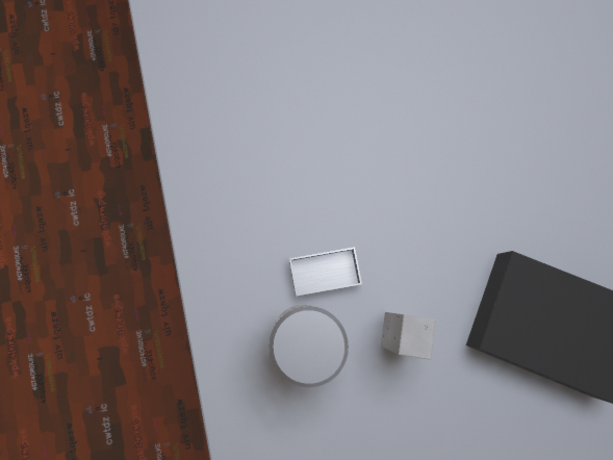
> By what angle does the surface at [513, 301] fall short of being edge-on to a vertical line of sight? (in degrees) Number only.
90
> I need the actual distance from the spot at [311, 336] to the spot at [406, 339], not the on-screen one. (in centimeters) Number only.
9.2
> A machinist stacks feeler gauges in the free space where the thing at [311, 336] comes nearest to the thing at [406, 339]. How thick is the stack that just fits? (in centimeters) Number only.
4.9
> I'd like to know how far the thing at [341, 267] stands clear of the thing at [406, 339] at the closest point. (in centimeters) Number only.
4.1
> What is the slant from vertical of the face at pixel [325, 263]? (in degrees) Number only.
90
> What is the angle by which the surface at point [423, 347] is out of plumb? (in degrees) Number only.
90
